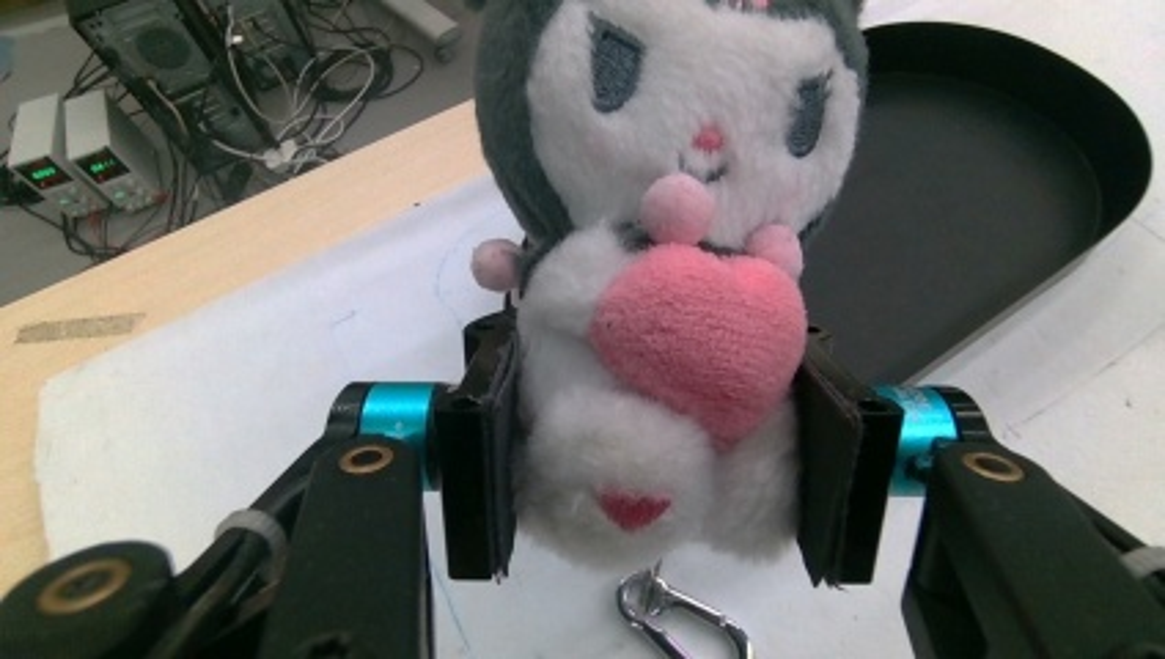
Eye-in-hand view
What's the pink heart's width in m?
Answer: 0.02 m
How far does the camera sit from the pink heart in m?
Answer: 0.06 m
